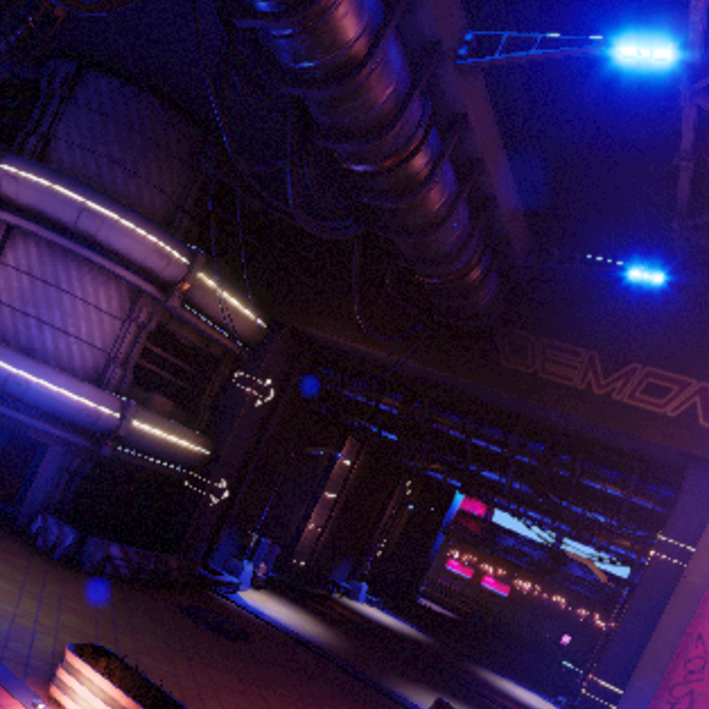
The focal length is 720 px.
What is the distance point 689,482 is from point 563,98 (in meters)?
12.0

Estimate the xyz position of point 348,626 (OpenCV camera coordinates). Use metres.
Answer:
(-0.24, 11.25, 28.85)

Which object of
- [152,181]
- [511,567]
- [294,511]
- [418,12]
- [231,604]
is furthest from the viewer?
[511,567]

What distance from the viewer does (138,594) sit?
1826cm

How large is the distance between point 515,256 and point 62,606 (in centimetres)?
1431

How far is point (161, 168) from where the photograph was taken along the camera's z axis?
66.7 ft

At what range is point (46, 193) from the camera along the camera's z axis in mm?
18273

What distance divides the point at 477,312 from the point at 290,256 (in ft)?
24.4

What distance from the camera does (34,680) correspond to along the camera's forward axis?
1028cm

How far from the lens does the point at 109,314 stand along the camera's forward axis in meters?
19.8

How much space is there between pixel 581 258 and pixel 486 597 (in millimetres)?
53734

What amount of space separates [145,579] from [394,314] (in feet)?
36.1

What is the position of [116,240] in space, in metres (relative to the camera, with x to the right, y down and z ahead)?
(-6.31, -2.94, 18.86)

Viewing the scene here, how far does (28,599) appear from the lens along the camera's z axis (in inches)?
542

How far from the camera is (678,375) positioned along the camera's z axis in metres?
20.0

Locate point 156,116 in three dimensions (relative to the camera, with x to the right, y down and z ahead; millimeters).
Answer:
(-5455, -6303, 20133)

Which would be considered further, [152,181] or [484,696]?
[484,696]

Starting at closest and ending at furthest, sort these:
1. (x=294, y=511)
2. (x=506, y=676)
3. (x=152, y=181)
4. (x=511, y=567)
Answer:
(x=152, y=181), (x=294, y=511), (x=506, y=676), (x=511, y=567)

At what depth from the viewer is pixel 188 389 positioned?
78.7 feet

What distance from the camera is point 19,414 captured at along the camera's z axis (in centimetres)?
1791

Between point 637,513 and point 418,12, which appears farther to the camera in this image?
point 637,513

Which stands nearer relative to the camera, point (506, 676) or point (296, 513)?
point (296, 513)

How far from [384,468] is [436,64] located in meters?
26.5
